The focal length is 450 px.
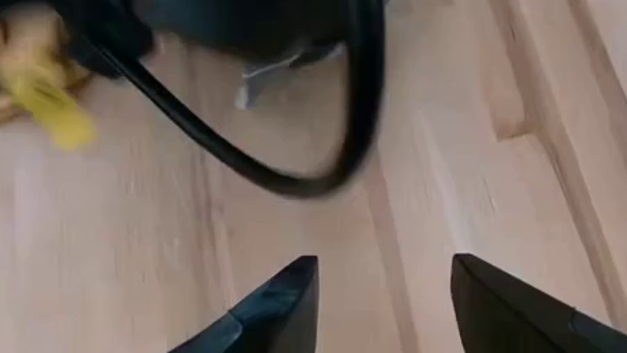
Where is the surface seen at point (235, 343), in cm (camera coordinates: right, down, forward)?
(-1.1, 2.4, 6.3)

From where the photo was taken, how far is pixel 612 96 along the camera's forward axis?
0.278m

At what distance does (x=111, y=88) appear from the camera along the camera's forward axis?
1.033ft

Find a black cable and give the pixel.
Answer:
[364,79]

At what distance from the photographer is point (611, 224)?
25.5 centimetres

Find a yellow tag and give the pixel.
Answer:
[46,107]

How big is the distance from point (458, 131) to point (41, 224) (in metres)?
0.269

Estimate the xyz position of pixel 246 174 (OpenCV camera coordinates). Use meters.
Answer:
(-0.041, -0.001, 0.287)

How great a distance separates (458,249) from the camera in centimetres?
26.0

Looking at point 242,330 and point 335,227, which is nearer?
point 242,330

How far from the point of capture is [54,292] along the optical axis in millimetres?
277

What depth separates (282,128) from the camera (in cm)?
29.4

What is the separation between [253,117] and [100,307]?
149 millimetres

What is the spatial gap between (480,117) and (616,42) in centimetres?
10.8

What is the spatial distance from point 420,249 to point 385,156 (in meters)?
0.062

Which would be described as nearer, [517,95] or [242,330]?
[242,330]

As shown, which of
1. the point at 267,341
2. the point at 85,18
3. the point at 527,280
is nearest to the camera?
the point at 267,341

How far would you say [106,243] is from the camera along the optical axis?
28.3cm

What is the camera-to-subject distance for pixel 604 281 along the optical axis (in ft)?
0.807
